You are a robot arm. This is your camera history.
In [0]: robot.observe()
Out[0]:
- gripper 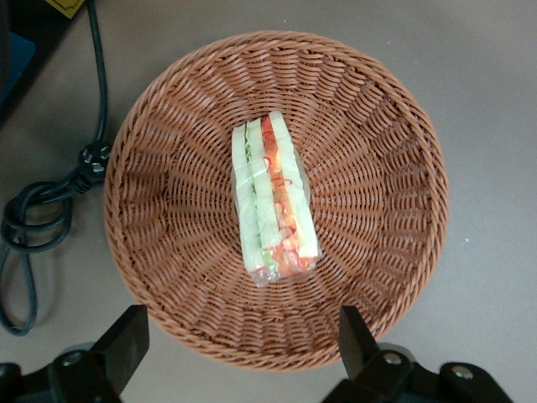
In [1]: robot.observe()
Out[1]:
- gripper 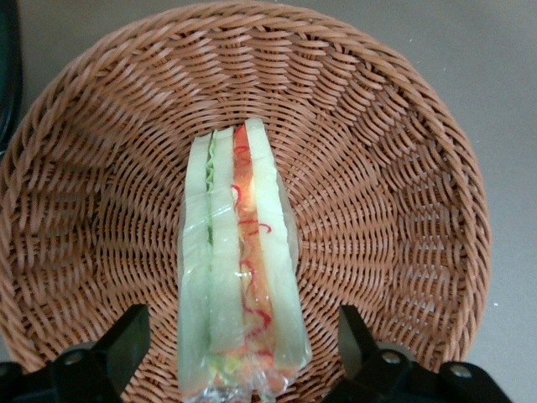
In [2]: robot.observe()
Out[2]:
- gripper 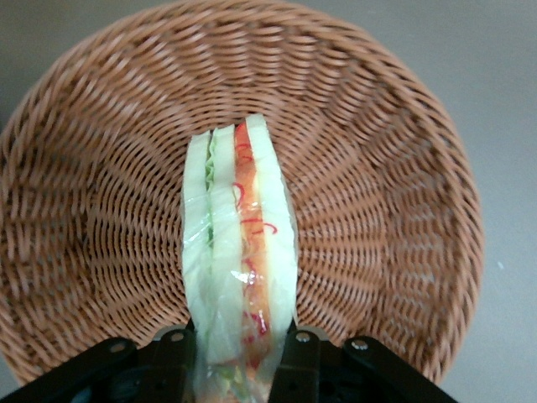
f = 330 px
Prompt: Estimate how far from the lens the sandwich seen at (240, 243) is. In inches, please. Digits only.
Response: 5.3

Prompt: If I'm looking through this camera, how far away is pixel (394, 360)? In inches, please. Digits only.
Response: 4.0

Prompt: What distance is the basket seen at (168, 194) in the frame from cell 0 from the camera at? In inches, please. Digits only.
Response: 12.7

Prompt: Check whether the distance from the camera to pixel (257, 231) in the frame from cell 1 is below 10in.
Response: yes

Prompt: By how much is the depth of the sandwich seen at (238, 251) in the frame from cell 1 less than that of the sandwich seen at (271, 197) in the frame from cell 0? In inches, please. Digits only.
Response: 3.4

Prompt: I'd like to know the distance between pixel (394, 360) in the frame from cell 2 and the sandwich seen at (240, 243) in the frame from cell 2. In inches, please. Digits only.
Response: 2.7

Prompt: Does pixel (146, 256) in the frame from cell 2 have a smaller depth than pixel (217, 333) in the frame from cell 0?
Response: yes

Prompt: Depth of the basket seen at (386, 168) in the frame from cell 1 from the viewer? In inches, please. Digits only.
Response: 8.9

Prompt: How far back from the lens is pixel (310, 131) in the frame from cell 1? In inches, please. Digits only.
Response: 8.9

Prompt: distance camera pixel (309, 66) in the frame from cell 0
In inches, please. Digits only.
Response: 11.0

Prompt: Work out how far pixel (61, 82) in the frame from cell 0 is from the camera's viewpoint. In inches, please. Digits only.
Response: 12.6

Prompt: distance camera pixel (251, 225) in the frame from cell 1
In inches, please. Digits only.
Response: 6.0

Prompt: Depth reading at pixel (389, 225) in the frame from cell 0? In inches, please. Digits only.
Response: 12.3

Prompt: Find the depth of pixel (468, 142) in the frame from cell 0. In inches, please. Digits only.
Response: 12.8

